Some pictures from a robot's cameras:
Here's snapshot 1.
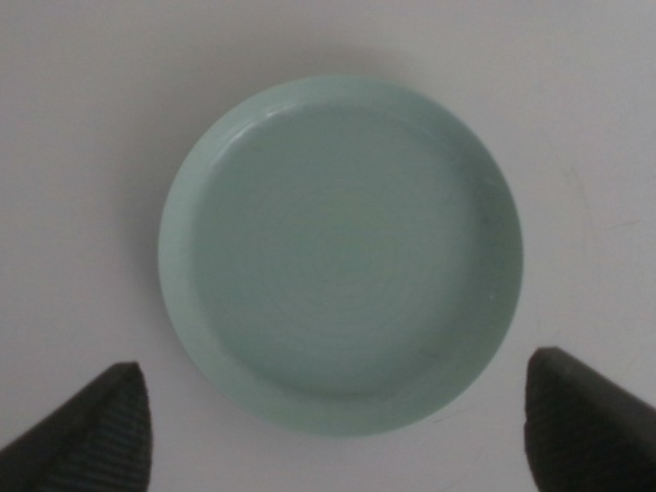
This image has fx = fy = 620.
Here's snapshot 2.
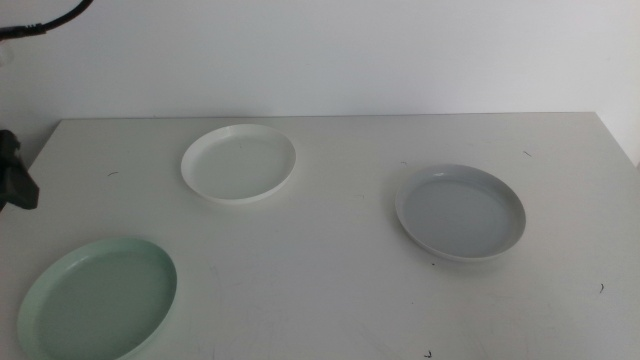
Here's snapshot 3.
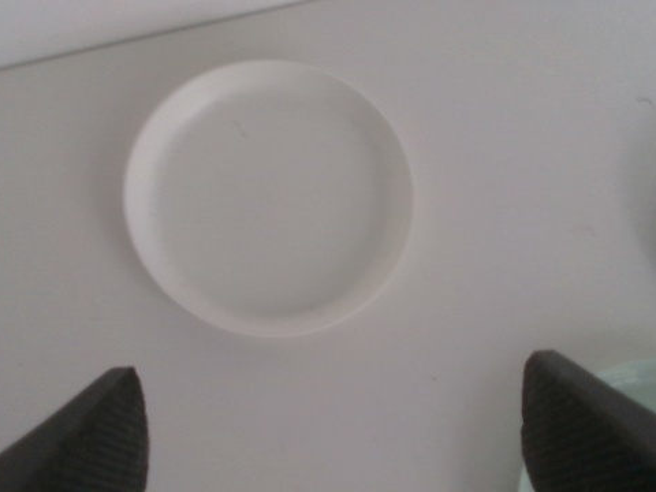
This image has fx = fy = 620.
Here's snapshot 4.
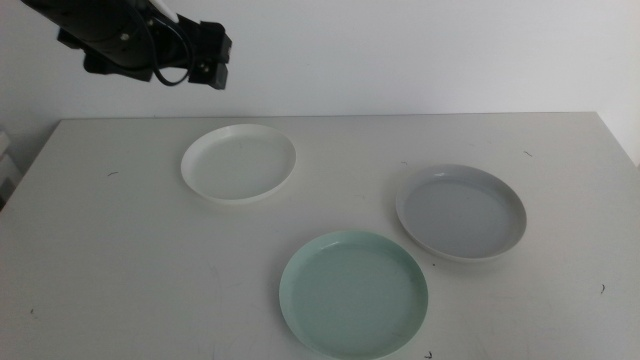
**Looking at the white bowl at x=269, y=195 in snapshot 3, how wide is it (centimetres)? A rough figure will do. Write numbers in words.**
Nineteen centimetres.

